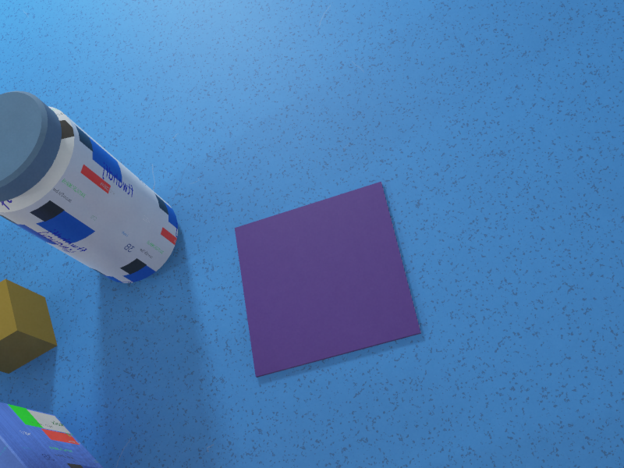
What's the camera depth reading for the tile located at <324, 281> in cm? Tell me briefly.
Looks like 40.3 cm.

What's the camera depth reading for point <53, 239> in cm? Tell me briefly.
Looks like 37.5 cm.

What's the camera depth reading for point <96, 356> in cm? Tell me briefly.
Looks like 43.4 cm.

What's the camera depth reading for point <28, 101> in cm? Tell me briefly.
Looks like 34.1 cm.

What's the camera depth reading for point <544, 235> in cm? Tell me briefly.
Looks like 37.6 cm.

What's the camera depth reading for point <467, 396> in cm? Tell me briefly.
Looks like 35.5 cm.

What's the depth to point <374, 247> in cm? Answer in a sentence.
The camera is 40.2 cm from point <374, 247>.

